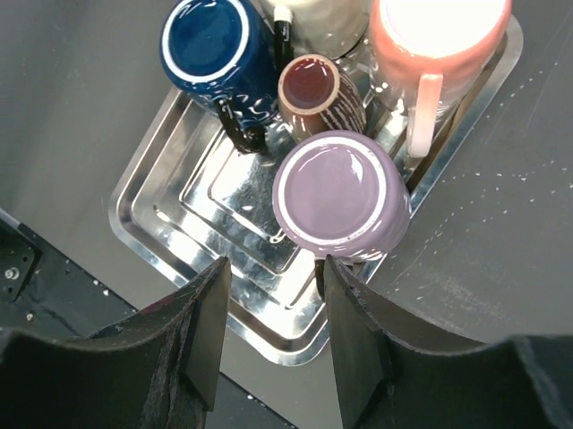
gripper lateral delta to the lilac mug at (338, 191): Right: 4 cm
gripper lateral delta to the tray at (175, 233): Left: 11 cm
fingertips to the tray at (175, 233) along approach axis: 13 cm
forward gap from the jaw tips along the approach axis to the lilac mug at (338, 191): 8 cm
